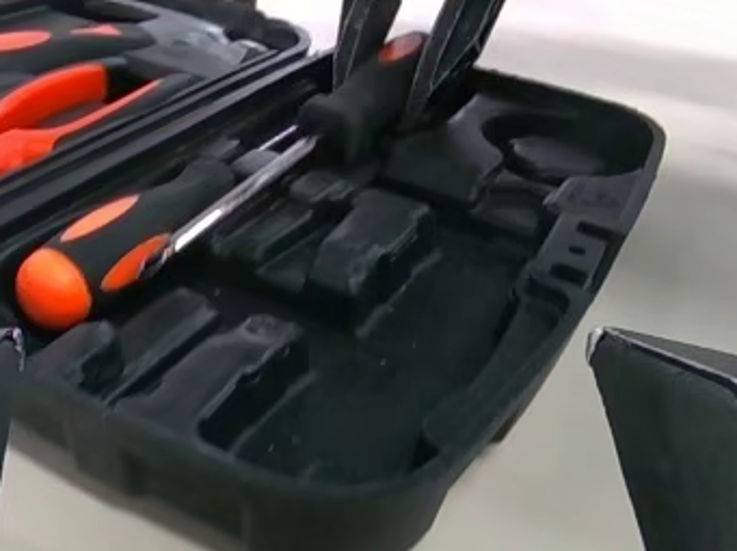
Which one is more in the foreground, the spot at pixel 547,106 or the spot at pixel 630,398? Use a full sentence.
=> Of the spot at pixel 547,106 and the spot at pixel 630,398, nearest the camera position is the spot at pixel 630,398.
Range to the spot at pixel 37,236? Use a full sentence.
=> From the lens, the spot at pixel 37,236 is about 8.7 in away.
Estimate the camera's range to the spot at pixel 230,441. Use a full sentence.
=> In this image, the depth of the spot at pixel 230,441 is roughly 7.2 in.
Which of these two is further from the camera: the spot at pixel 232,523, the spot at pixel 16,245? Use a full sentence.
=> From the camera's viewpoint, the farther of the spot at pixel 232,523 and the spot at pixel 16,245 is the spot at pixel 16,245.
